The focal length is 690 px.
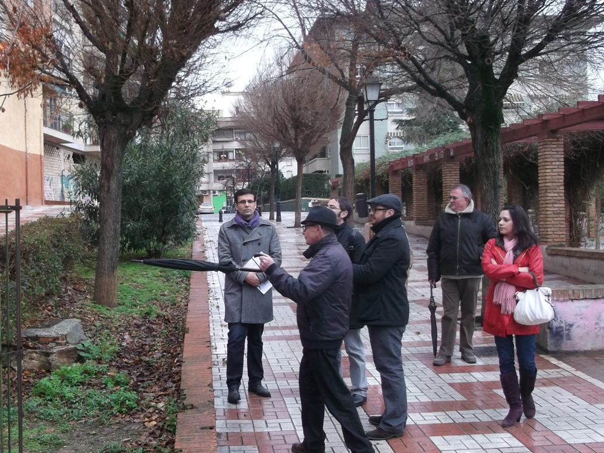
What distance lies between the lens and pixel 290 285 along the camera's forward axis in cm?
431

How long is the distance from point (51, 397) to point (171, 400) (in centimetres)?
108

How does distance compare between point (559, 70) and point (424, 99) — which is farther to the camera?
point (424, 99)

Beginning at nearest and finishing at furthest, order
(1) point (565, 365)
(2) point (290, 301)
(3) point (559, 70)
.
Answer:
(1) point (565, 365) → (2) point (290, 301) → (3) point (559, 70)

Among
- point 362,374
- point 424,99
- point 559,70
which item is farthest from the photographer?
point 424,99

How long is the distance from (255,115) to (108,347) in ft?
83.7

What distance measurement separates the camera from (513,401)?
547 cm

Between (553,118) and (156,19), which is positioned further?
(553,118)

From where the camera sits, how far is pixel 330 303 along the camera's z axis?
4471 mm

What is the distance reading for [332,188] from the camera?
3719cm

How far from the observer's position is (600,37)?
9484mm

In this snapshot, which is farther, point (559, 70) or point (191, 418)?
point (559, 70)

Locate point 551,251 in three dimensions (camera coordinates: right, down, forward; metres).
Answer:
(5.43, 0.55, 15.28)

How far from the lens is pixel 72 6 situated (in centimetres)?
911

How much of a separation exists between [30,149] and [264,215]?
25099 mm

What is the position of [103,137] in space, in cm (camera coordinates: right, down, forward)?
(-280, -126, 959)

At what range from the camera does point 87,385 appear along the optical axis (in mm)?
6490

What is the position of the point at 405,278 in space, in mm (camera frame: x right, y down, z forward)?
(797, 400, 5367)

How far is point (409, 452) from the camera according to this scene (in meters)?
4.92

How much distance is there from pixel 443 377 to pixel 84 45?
315 inches

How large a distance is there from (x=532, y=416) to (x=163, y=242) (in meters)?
10.5

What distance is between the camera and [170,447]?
5.08 meters

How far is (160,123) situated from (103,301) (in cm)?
565
